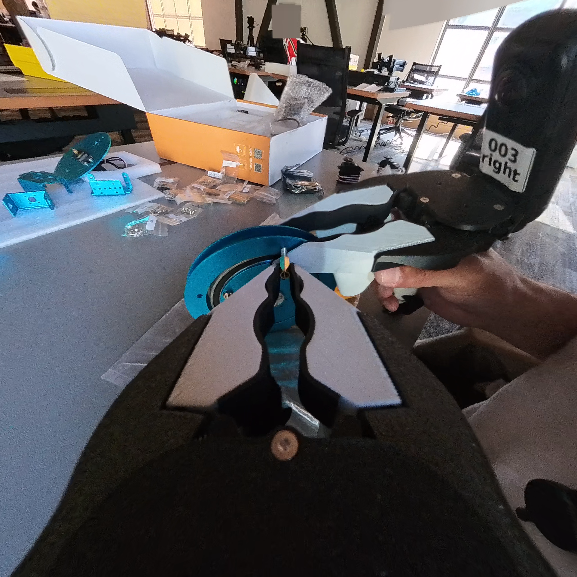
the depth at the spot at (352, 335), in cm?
8.5 cm
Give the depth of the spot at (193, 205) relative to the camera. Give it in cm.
40.7 cm
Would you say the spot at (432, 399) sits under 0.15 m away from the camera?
Yes
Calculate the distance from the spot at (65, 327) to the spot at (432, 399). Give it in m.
0.295 m
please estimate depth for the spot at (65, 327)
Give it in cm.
22.6 cm
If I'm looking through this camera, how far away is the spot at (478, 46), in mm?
4137 mm
